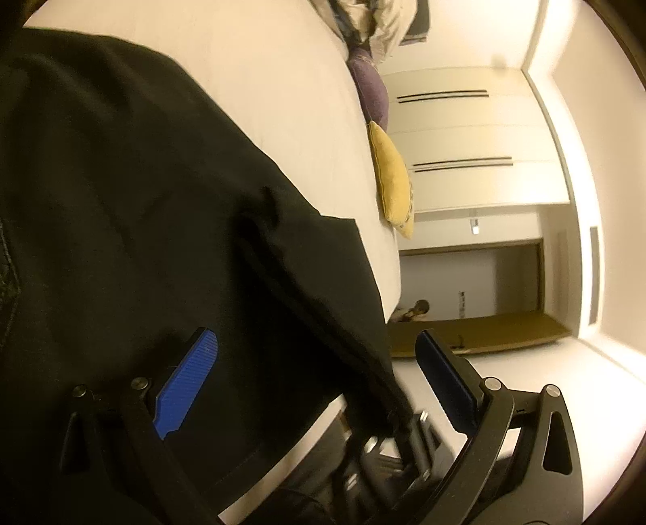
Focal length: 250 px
**Range to the surface at (391, 208)?
Options: 285cm | 95cm | 164cm**
95cm

**What is the distance between the camera and the surface at (200, 74)?
Options: 19cm | 6cm | 3cm | 11cm**
19cm

**What's the range from the camera to the surface at (521, 163)?
Options: 224cm | 122cm**
224cm

**Taking depth into account, what's the distance between the surface at (391, 208) and the surface at (200, 74)?
Options: 87cm | 172cm**
87cm

